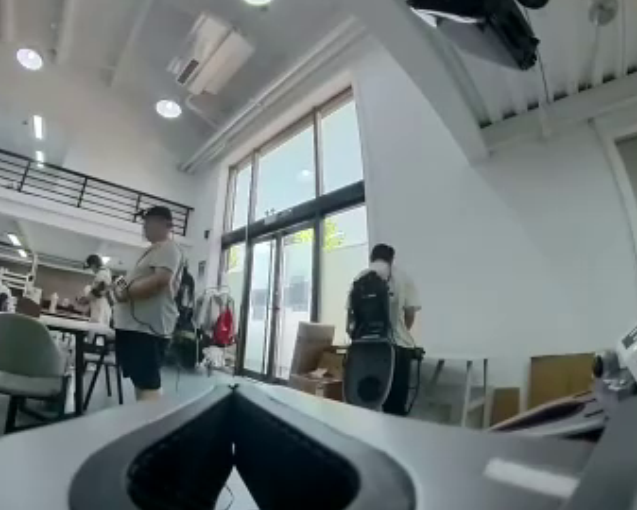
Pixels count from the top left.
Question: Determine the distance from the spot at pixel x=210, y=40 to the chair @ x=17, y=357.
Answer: 16.4 ft

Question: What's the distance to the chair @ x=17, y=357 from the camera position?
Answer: 2.4 ft

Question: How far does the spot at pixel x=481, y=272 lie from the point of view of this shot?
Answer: 8.0 ft

